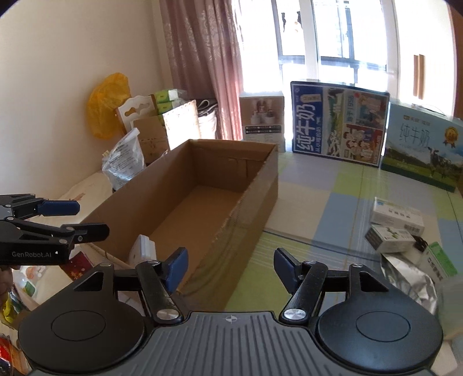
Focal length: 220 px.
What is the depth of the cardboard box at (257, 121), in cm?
63.4
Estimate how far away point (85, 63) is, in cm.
110.7
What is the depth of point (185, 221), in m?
0.44
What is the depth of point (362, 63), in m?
1.13
